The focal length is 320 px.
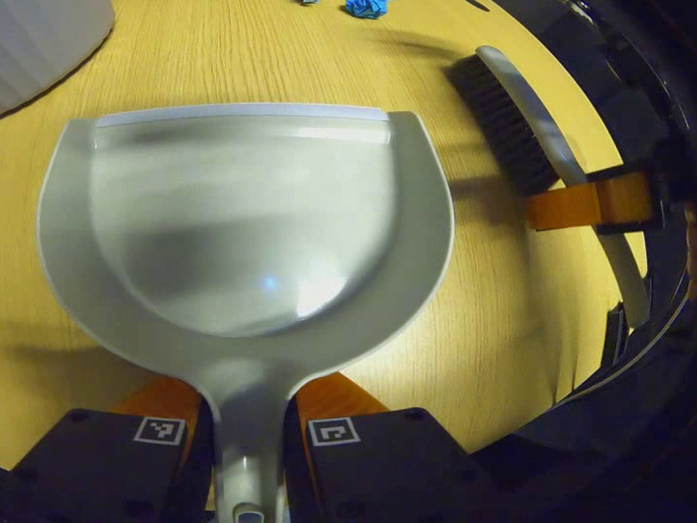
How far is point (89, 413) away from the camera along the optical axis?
0.057 metres

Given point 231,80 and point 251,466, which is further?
point 231,80

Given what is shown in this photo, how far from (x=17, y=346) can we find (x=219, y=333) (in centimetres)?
12.8

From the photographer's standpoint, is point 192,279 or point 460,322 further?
point 460,322

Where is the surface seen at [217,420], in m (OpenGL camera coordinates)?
(-0.040, -0.064, -0.089)

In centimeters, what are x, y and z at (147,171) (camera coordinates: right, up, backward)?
(-9.3, 4.9, -12.0)

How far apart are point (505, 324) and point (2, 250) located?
325mm

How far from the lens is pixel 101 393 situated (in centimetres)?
11.1

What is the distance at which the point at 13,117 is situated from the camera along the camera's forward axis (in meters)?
0.095

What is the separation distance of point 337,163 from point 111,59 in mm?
181

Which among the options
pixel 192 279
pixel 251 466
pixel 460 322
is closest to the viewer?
pixel 251 466

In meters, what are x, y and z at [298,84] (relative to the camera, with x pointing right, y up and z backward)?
(-0.022, 0.124, -0.164)

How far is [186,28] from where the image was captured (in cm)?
14.3

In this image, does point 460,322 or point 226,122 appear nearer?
point 226,122

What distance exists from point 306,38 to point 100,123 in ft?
0.527

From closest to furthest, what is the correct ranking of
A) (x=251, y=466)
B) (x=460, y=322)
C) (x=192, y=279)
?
(x=251, y=466) < (x=192, y=279) < (x=460, y=322)

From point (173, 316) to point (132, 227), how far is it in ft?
0.170

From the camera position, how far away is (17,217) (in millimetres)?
99

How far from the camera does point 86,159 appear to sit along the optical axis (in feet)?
0.344

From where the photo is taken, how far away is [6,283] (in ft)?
0.308

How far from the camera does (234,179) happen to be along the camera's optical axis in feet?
0.442

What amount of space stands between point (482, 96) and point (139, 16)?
0.279 meters

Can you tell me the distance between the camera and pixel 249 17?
16.1 centimetres
